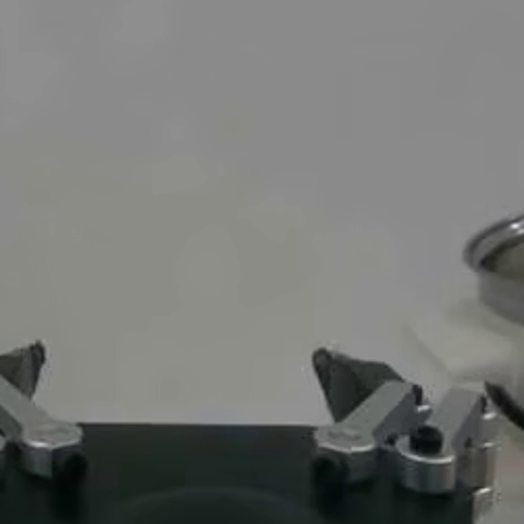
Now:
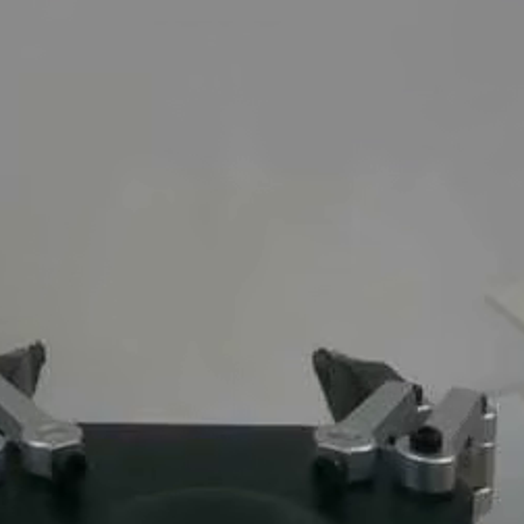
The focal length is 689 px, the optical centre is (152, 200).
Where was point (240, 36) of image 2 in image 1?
[180, 50]
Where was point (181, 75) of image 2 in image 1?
[120, 87]
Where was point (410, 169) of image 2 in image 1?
[345, 191]
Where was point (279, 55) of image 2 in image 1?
[219, 71]
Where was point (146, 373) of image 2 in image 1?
[74, 389]
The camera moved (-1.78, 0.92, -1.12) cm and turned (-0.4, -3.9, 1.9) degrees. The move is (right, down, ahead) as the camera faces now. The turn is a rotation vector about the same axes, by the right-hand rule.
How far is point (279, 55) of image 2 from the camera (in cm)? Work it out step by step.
Same point in image 1: (219, 71)
Lens distortion: small
Corrected for the turn = (219, 71) rotated by (0.4, 3.9, -1.9) degrees = (262, 62)
Shift in x = 262 − 279 = -17 px
Pixels from centre = 262 − 152 = 110 px
Depth = (focal length × move right − pixels from centre × move ahead) / shift = (689 × (-1.78) − 110 × (-1.12)) / (-17) = (-1226.42 − (-123.2)) / (-17) = -1103.22 / (-17) = 64.9 cm
